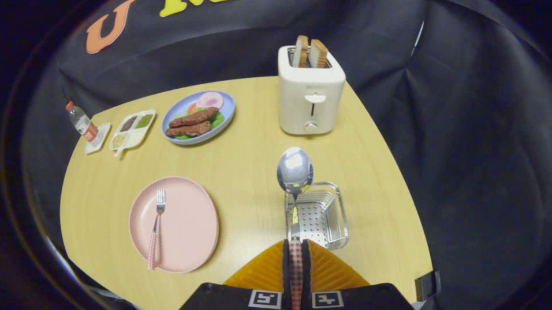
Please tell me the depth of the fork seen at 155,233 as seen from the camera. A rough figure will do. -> Around 0.27m.
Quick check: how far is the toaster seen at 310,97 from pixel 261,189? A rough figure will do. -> Around 0.21m.
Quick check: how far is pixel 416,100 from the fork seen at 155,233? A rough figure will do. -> Around 1.02m.
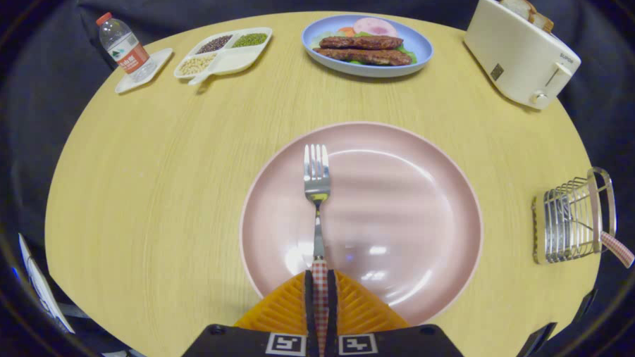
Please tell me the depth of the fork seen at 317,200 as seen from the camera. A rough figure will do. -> Around 0.18m.
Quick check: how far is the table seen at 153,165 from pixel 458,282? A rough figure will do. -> Around 0.34m.
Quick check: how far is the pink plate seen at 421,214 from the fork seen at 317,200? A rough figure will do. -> Around 0.09m.
